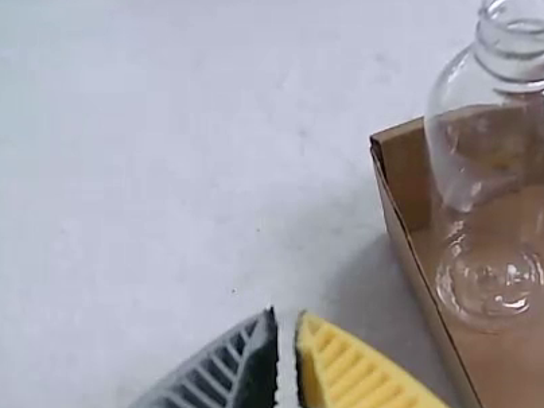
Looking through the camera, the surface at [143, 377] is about 26.6 centimeters away.
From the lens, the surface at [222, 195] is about 31.7 centimeters away.
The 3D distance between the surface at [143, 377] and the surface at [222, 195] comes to 9.9 centimeters.
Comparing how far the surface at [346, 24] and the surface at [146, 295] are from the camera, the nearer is the surface at [146, 295].
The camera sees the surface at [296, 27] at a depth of 37.9 centimeters.
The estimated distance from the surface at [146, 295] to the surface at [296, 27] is 19.0 centimeters.
